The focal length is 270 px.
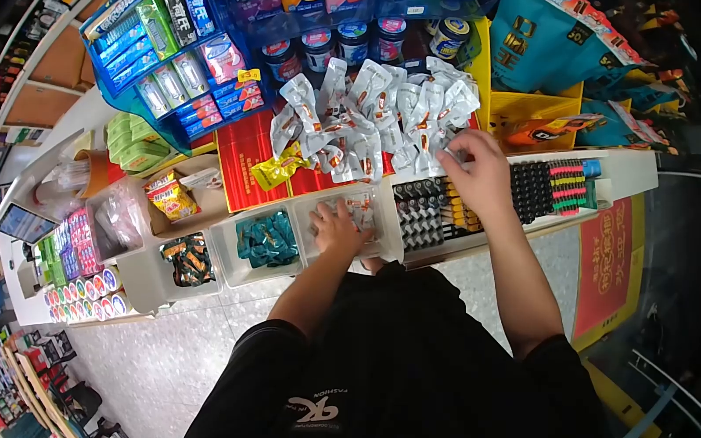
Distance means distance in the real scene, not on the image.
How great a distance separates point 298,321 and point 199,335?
1470mm

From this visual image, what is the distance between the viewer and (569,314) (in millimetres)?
1353

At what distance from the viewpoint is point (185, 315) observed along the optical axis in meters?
1.32

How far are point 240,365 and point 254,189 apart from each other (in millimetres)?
263

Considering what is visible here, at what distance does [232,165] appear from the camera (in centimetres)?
39.8

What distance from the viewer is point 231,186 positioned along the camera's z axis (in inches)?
15.90

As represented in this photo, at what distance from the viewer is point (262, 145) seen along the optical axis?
0.40 meters

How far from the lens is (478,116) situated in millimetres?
403

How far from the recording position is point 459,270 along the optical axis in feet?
4.46

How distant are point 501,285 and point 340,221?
0.34 m

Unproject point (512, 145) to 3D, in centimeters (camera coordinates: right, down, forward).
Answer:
(33.6, -16.0, 47.3)

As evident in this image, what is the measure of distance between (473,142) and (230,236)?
601 millimetres

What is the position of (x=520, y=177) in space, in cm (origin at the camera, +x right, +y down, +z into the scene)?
(29.8, -8.1, 40.2)

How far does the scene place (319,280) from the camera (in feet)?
1.32

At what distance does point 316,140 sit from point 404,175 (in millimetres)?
142

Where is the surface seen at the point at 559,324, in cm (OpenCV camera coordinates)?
(30.1, 14.0, 27.6)

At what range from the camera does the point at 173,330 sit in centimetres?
131.9
